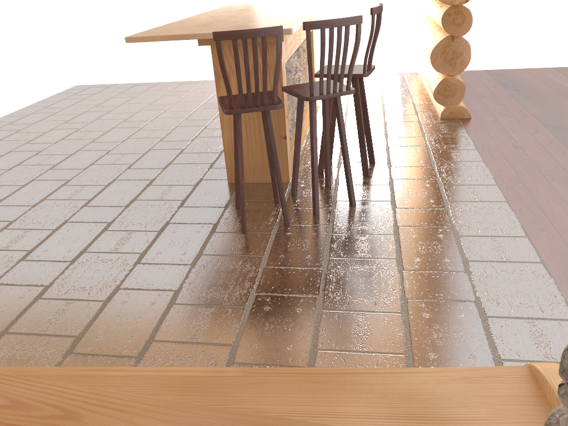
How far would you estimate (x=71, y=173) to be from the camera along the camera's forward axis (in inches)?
185

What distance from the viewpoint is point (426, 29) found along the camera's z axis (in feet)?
20.2

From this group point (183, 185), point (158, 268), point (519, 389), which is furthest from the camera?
point (183, 185)

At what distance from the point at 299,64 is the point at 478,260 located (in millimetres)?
2892

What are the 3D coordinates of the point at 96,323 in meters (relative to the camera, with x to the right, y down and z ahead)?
(-0.99, 0.59, 2.60)

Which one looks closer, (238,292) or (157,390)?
(157,390)

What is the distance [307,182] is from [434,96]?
85.2 inches

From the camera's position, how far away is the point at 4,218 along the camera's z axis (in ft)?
12.7

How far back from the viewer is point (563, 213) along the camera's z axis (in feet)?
11.0

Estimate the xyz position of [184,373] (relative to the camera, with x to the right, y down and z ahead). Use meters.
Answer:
(-0.40, 0.64, 1.97)

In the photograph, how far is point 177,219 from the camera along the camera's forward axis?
3647 mm

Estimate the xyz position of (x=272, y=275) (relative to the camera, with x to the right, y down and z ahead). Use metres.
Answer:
(-0.07, 0.37, 2.90)

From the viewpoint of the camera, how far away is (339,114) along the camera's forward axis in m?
3.42

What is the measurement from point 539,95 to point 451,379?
534cm

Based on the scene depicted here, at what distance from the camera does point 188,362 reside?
2297 millimetres

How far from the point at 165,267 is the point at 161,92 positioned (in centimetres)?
526

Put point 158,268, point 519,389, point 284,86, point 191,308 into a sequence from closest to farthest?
point 519,389 → point 191,308 → point 158,268 → point 284,86

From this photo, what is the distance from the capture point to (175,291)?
111 inches

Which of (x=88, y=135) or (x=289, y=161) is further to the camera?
(x=88, y=135)

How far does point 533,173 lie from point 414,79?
379 centimetres

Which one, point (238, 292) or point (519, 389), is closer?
point (519, 389)

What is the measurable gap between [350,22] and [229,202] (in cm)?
160

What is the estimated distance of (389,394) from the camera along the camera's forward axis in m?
1.80
